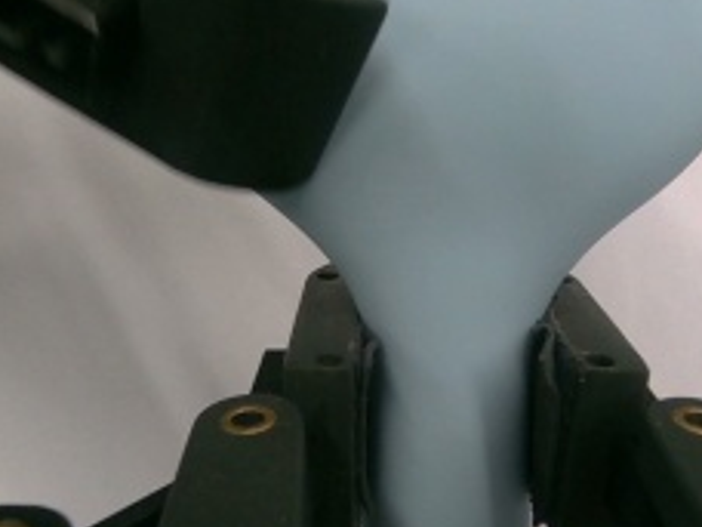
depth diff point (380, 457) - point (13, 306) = -105 mm
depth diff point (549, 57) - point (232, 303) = -124 mm
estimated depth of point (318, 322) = 85 mm
